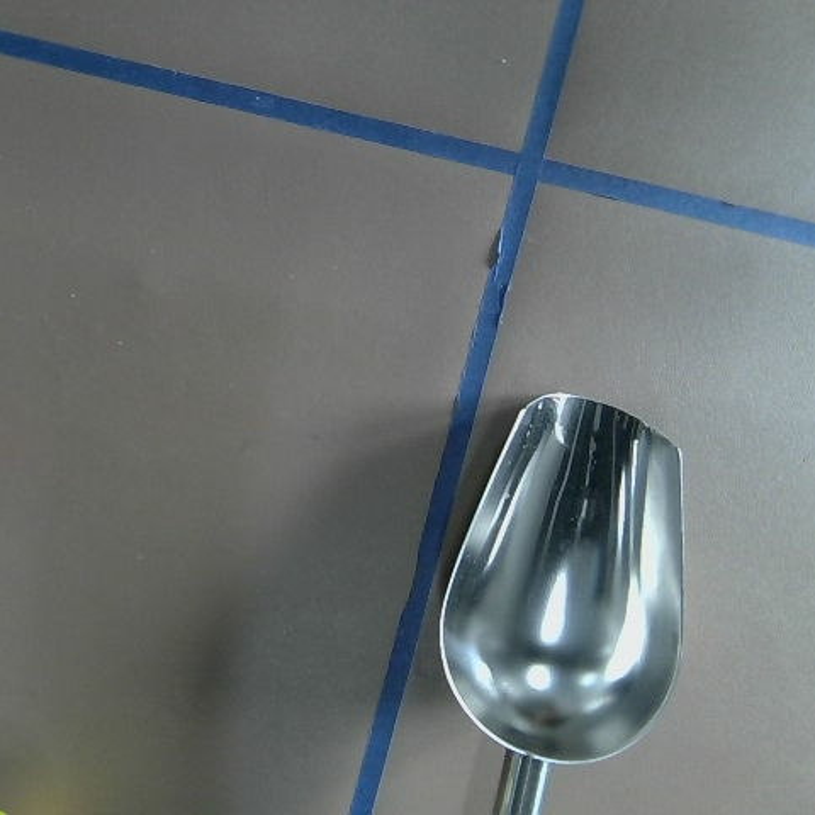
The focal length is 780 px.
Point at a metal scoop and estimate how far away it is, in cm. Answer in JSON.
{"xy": [562, 603], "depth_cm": 33.7}
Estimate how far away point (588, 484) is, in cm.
34.1
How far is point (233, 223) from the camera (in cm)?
35.4
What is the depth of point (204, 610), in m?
0.36
